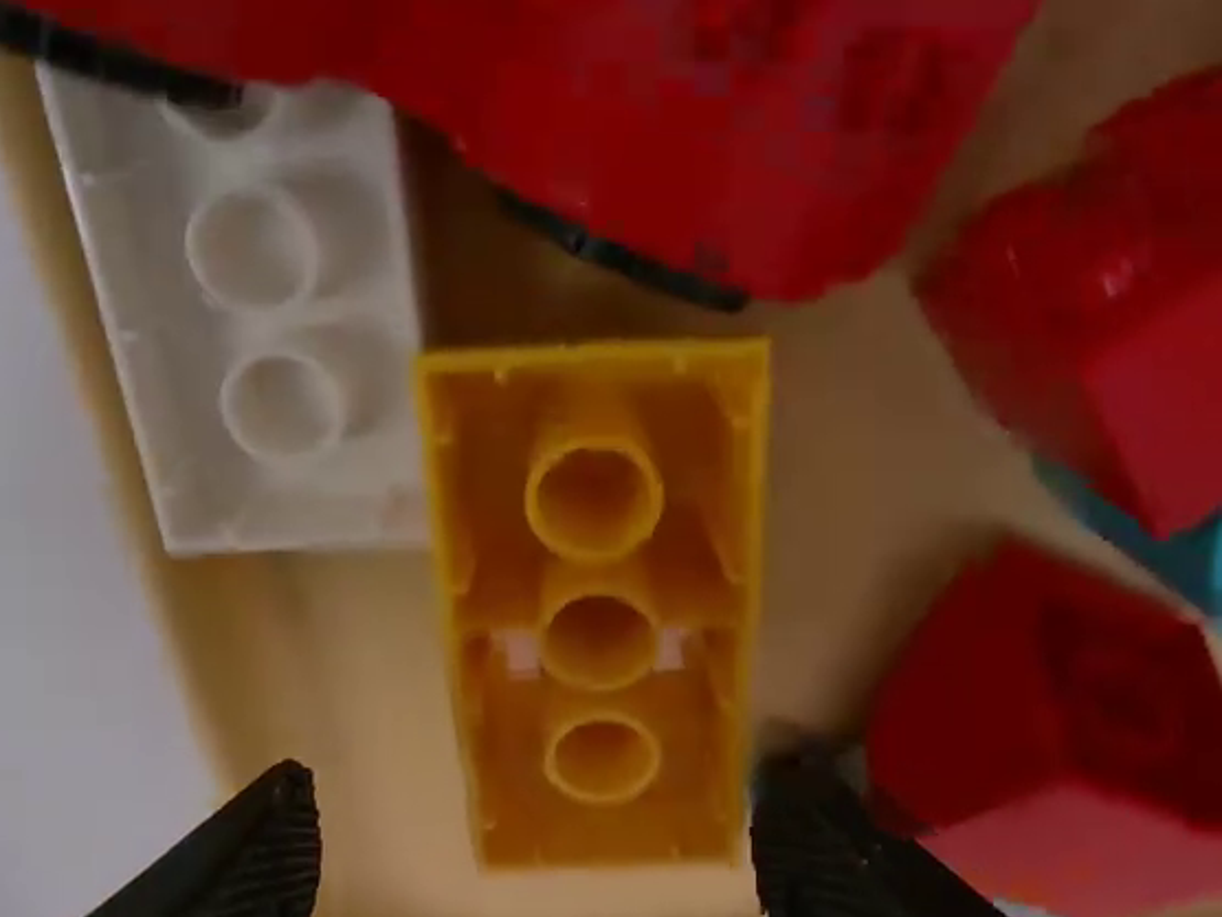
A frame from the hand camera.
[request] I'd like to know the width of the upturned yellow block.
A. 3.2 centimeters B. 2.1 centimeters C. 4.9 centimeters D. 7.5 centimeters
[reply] A
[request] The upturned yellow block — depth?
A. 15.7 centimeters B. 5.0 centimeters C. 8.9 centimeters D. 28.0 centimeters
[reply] C
